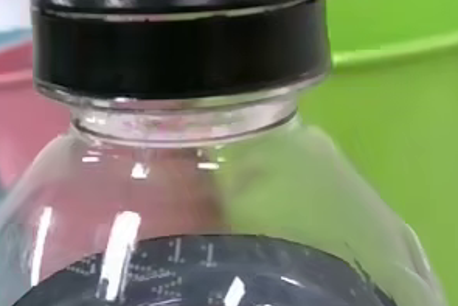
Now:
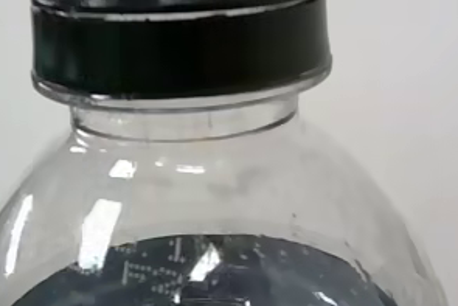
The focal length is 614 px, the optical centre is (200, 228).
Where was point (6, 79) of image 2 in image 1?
out of view
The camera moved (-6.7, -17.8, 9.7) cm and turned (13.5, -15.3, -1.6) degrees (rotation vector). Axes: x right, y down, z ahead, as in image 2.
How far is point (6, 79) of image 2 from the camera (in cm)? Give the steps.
In image 1: out of view, so can't triangulate
Depth by eye ≈ 57.0 cm
